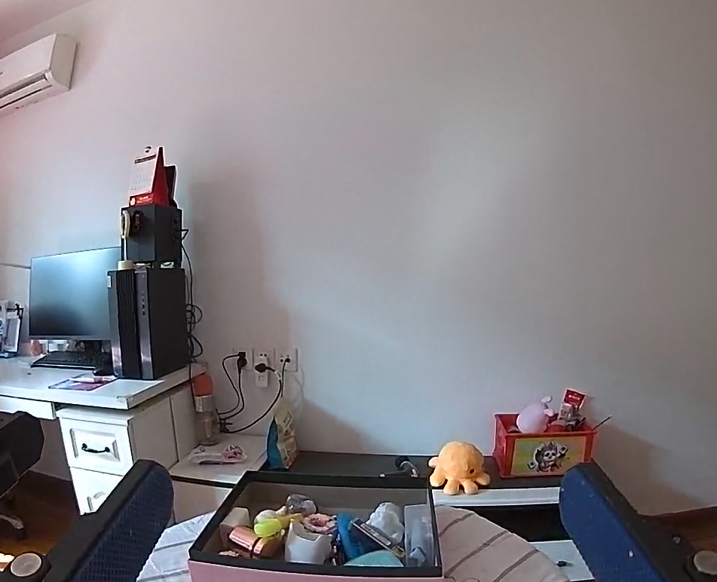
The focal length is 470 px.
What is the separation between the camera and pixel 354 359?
1.667m

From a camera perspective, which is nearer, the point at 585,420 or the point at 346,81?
the point at 585,420

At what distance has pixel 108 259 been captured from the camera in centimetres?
161.7

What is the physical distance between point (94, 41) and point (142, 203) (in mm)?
1175

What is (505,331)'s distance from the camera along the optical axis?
1.604 meters

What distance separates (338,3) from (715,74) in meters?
1.705

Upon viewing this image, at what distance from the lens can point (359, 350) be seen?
166.5 cm

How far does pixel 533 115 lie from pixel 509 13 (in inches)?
18.93

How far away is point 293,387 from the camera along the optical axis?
5.553ft

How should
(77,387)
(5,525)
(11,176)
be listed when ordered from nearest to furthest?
(77,387) < (5,525) < (11,176)

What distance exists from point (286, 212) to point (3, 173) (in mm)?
1677

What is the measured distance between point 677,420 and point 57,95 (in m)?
3.214

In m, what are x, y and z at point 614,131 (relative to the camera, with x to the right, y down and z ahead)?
(0.989, -0.647, 1.551)

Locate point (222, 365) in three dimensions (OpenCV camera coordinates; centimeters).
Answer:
(-52.2, 27.7, 170.9)

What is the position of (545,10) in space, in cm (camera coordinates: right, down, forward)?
(76.4, -119.2, 157.3)

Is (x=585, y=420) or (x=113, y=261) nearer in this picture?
(x=585, y=420)

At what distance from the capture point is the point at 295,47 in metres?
1.695

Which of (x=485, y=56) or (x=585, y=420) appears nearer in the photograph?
(x=585, y=420)

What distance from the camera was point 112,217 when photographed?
179.1 centimetres

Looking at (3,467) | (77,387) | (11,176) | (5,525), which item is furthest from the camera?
(11,176)

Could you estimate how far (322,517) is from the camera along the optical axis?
0.577 metres

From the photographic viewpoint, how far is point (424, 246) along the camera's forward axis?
1.638 metres

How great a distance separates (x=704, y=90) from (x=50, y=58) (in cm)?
297.7
